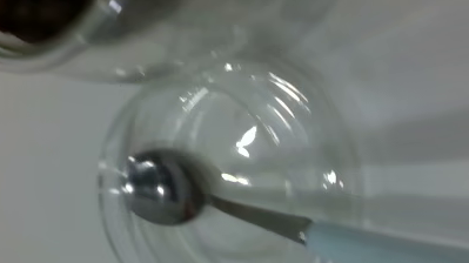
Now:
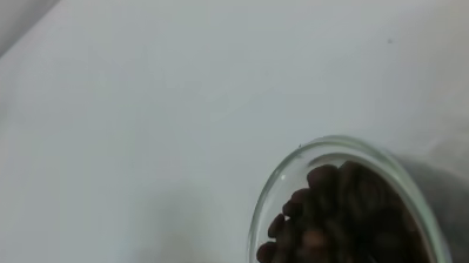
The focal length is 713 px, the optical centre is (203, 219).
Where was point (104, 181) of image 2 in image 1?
out of view
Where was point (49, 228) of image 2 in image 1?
out of view
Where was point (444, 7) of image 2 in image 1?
out of view
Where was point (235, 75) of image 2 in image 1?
out of view
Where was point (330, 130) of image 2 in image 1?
out of view
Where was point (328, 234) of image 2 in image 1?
out of view
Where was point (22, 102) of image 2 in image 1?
out of view
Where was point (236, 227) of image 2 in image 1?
out of view
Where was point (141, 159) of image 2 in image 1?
out of view
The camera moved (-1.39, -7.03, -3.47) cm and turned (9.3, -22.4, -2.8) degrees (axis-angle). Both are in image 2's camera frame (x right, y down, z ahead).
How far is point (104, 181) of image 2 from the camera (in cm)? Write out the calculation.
Same point in image 1: out of view, so can't triangulate
Depth ≈ 54.2 cm
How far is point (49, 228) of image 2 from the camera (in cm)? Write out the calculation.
Same point in image 1: out of view, so can't triangulate
Depth ≈ 65.9 cm
